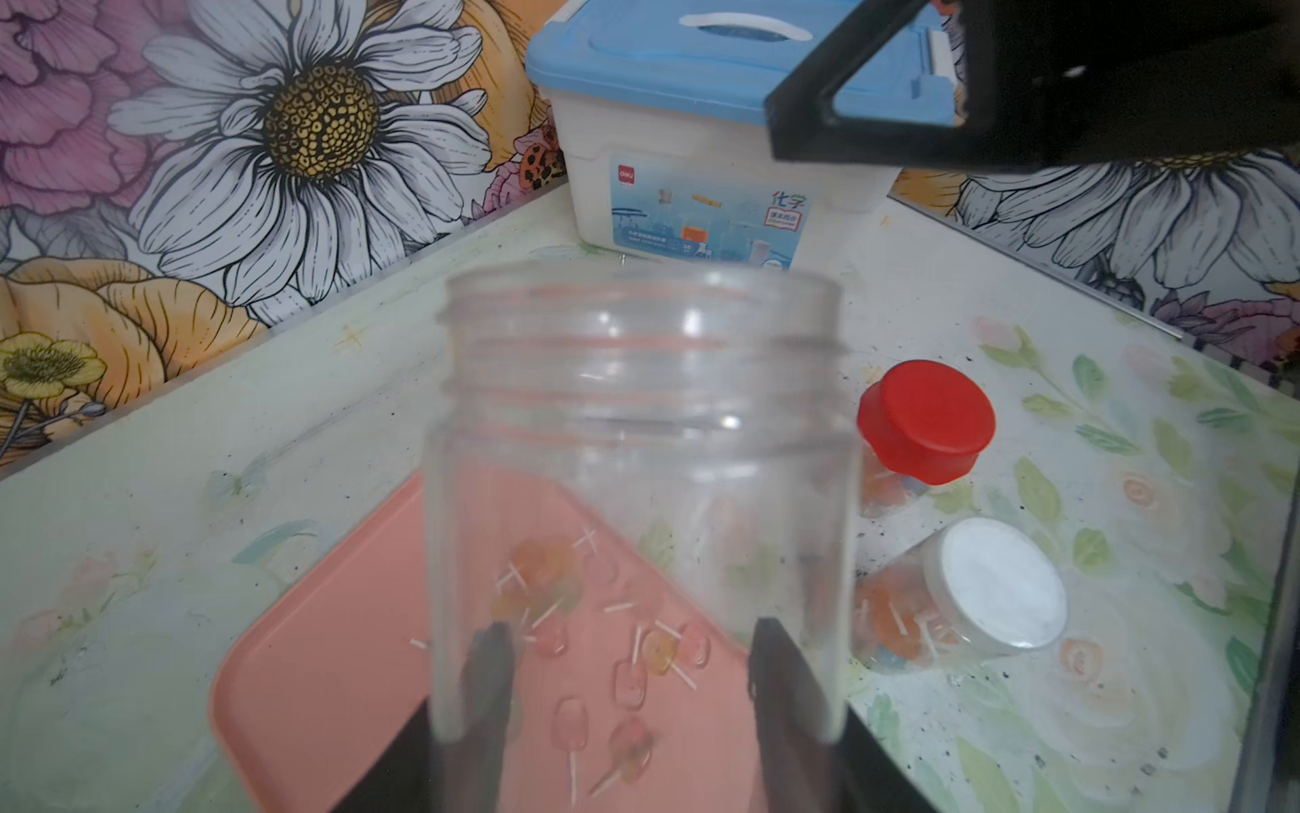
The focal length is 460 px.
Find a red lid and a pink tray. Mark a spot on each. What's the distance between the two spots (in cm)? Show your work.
Red lid: at (927, 421), depth ≈ 27.2 cm
Pink tray: at (322, 679), depth ≈ 28.6 cm
Offset in the image plane ≈ 40.1 cm
Depth offset = 28.6 − 27.2 = 1.4 cm
Distance = √(offset in the image plane² + depth offset²) = √(40.1² + 1.4²) = 40.1 cm
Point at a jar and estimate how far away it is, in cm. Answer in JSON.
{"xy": [963, 602], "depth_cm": 20.1}
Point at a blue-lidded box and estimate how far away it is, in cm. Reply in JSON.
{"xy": [657, 77], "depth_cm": 34.6}
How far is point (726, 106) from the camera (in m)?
0.337
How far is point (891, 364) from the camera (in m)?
0.433
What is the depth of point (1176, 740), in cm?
27.3
